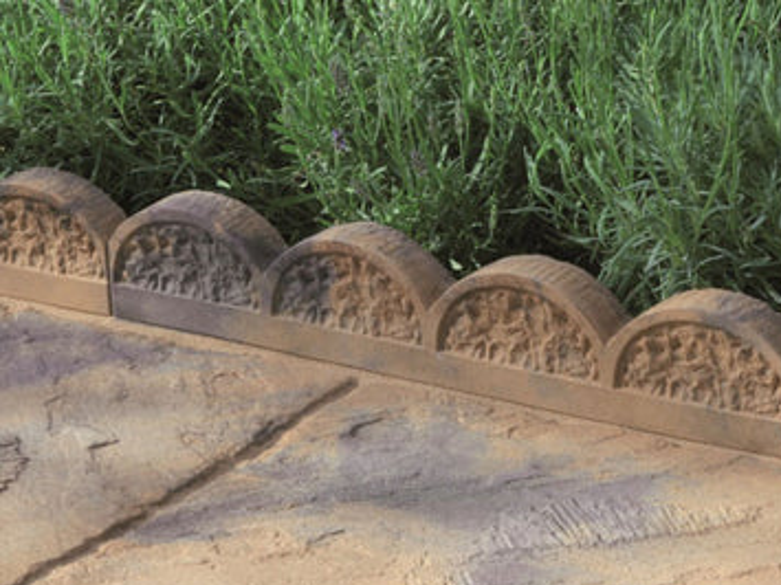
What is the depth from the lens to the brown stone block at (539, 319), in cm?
316.8
